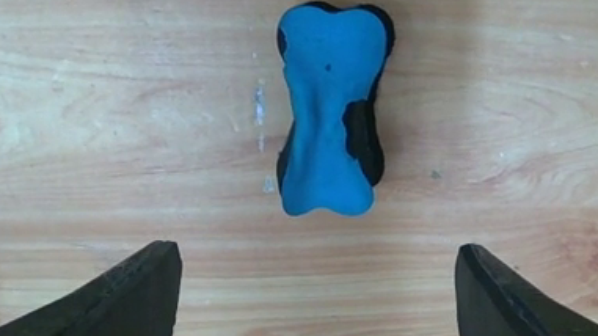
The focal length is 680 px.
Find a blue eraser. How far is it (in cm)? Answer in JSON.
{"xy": [333, 41], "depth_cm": 22.4}
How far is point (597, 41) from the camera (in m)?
0.236
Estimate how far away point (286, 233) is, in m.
0.271
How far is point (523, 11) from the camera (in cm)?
23.5
